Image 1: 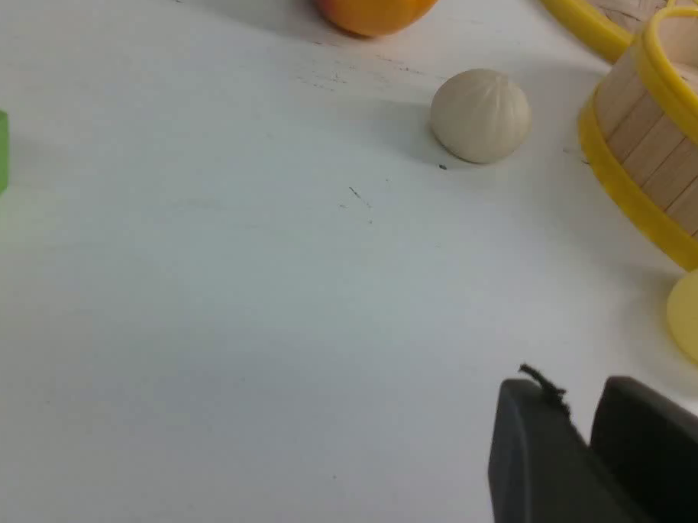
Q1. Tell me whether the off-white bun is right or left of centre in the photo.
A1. right

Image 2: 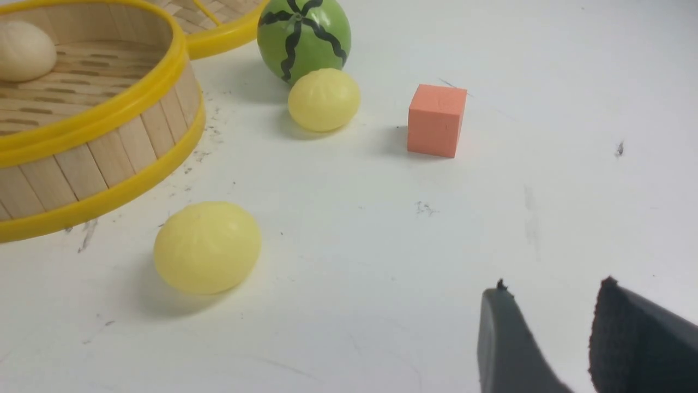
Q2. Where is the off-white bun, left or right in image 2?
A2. left

